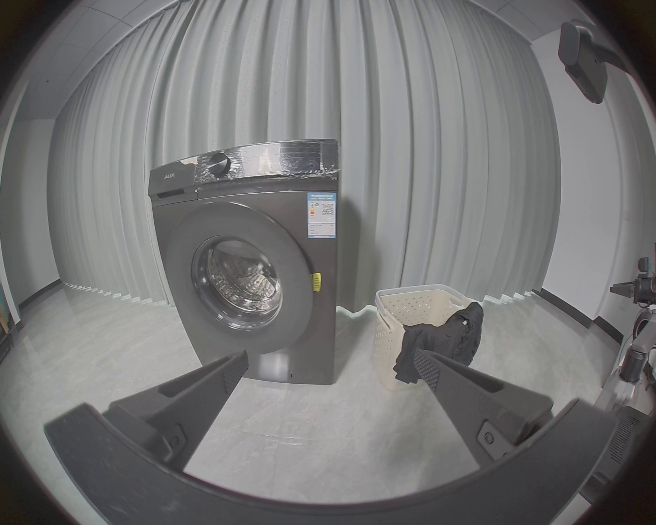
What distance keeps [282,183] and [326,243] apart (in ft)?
0.590

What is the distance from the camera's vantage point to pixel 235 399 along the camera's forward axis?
544 millimetres

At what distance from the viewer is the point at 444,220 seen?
3.223 ft

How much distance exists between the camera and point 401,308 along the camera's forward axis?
0.746 meters

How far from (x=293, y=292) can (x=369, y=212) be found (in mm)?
688

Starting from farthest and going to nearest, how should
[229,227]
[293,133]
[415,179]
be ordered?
[415,179], [293,133], [229,227]

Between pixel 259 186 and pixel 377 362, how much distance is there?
2.520 ft

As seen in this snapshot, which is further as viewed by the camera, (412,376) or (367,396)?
(367,396)

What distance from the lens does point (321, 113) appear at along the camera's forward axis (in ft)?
2.428

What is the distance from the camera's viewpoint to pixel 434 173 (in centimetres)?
84.5

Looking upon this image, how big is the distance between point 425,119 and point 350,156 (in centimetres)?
51.2

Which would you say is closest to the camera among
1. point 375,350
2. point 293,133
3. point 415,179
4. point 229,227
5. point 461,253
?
point 229,227

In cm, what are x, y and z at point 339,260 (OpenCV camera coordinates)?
(6.8, -1.1, 108.1)

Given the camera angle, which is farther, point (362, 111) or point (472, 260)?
point (472, 260)

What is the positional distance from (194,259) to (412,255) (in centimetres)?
109.1

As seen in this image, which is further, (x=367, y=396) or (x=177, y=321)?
(x=177, y=321)

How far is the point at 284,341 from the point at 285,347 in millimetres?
25

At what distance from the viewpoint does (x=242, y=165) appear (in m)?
0.376

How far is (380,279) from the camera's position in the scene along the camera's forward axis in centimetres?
110.3

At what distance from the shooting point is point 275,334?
19.60 inches

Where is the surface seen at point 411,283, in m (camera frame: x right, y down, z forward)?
(0.537, 0.135, 1.092)

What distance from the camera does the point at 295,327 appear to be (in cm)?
47.9

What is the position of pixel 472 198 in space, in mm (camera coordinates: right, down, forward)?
(934, -415, 928)
